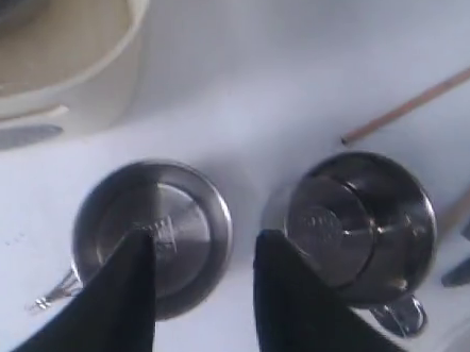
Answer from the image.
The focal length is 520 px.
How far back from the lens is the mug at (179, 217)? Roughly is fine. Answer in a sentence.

The camera depth at the mug at (179, 217) is 350mm.

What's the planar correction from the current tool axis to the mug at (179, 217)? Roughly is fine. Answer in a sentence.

The in-plane displacement from the gripper axis to the mug at (179, 217) amounts to 14mm left and 107mm down.

